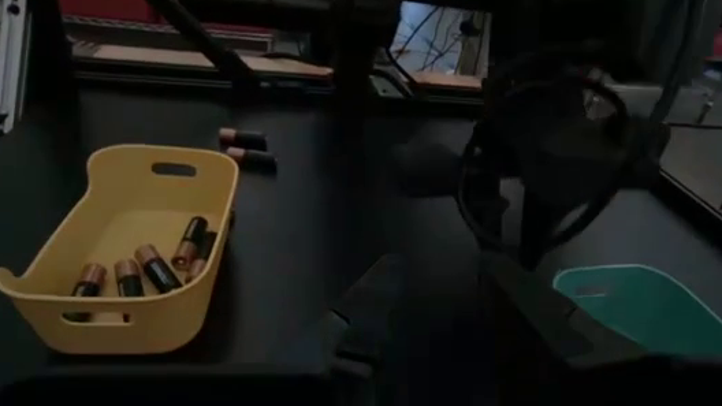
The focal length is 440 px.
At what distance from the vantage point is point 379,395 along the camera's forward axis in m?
0.068

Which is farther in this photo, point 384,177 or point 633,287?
point 384,177

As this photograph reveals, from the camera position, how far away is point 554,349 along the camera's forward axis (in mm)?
61

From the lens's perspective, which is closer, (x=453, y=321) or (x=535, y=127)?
(x=535, y=127)

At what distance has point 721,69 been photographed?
3.097 metres

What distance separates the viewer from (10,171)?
399 millimetres

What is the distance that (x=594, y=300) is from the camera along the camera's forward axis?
30.7 centimetres

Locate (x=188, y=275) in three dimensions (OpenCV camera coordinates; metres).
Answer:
(-0.119, 0.050, 0.316)

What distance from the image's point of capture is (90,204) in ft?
1.084

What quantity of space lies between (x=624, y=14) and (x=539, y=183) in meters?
0.099

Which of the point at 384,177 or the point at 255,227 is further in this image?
the point at 384,177

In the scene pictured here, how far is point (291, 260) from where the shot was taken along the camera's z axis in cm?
35.2

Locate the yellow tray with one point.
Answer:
(51, 294)

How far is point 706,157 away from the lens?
2.667 m

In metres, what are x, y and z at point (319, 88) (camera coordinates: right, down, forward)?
(-0.055, -0.156, 0.607)

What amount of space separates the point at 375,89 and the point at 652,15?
449mm

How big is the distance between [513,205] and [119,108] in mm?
447
